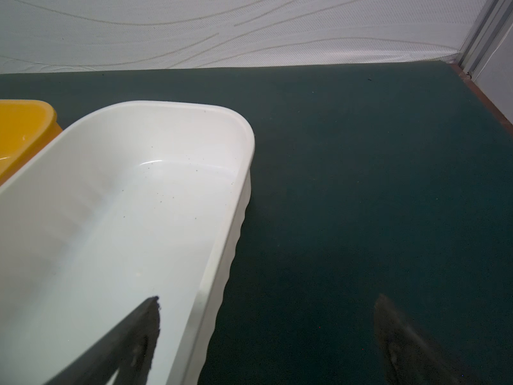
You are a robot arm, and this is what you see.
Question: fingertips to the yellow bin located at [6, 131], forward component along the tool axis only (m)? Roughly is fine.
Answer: 0.19 m

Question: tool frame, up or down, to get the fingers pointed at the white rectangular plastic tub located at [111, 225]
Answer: Down

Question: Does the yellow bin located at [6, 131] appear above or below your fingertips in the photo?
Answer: Above

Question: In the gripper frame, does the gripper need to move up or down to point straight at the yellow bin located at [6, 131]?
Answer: Up

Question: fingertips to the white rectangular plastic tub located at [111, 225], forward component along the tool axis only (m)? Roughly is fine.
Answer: 0.10 m

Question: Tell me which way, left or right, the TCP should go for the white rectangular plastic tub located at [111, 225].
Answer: Left

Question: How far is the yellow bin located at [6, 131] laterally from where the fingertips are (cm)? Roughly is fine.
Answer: Left by 30 cm

